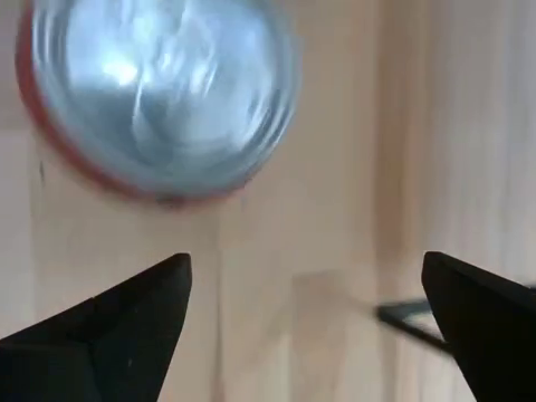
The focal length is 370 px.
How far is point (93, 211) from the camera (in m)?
0.183
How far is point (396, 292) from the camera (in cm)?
27.2
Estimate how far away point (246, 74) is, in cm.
20.6
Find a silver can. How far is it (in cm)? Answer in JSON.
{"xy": [160, 78], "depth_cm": 18.5}
